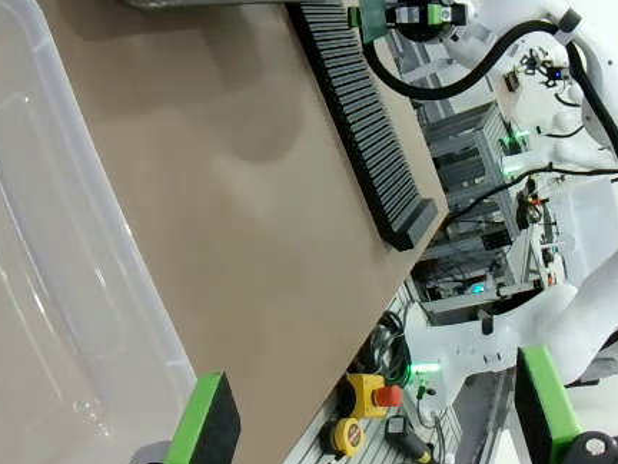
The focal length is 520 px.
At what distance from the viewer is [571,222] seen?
2.704 meters

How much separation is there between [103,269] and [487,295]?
285.9 centimetres

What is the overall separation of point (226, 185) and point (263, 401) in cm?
23.5

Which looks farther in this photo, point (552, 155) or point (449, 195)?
point (552, 155)

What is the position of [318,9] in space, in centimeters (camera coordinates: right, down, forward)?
(1.4, -37.4, 82.0)

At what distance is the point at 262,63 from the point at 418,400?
2.444 feet

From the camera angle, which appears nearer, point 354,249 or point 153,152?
point 153,152

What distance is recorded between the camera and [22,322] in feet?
1.087

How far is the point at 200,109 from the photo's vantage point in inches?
21.80

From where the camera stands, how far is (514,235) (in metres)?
2.541

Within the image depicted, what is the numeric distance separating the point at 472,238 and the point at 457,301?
482 mm

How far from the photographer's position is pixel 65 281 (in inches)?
13.66

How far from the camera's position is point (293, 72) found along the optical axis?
29.21 inches

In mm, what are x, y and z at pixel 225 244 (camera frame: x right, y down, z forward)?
(-88, 13, 539)

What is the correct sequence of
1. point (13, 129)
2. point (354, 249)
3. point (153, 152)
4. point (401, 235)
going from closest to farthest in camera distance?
point (13, 129) → point (153, 152) → point (354, 249) → point (401, 235)

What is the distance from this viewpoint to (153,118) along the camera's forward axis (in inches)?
19.37

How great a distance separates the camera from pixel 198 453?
0.110 meters

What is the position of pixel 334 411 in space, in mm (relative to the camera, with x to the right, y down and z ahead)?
(42, 308, 855)

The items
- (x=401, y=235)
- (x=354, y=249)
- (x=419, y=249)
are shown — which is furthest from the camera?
(x=419, y=249)

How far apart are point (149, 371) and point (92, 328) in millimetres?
55

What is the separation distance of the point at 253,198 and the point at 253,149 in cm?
6.4

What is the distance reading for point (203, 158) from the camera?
0.541 meters

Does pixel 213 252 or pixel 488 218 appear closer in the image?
pixel 213 252
